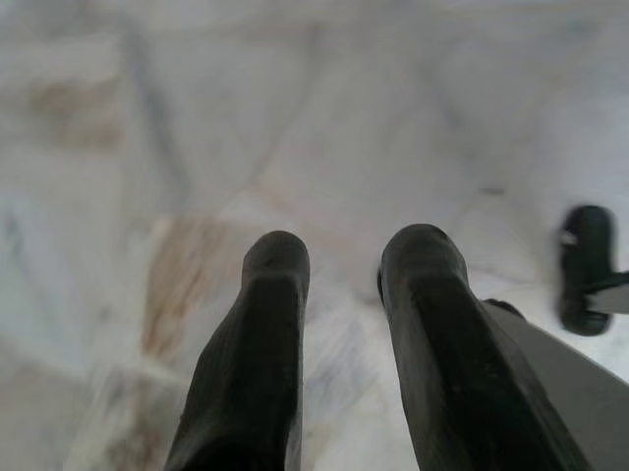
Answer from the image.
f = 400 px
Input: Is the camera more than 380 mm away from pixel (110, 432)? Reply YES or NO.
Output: YES
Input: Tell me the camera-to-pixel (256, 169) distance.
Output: The depth is 634 mm.
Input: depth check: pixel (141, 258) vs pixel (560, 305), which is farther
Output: Pixel (141, 258) is the farther one.
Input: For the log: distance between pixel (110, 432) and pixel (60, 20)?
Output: Best guess: 859 mm.
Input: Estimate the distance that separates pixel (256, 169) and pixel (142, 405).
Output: Estimated: 468 mm.
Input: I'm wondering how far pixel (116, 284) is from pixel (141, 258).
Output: ~70 mm
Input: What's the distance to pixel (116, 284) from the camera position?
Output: About 697 mm.
